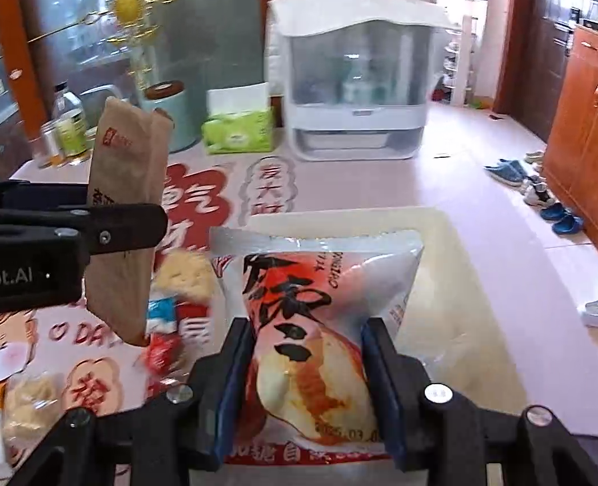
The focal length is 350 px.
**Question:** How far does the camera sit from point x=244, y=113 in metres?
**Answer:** 0.641 m.

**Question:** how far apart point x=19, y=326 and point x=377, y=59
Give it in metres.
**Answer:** 0.680 m.

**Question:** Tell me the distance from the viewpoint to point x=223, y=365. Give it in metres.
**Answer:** 0.090 m.

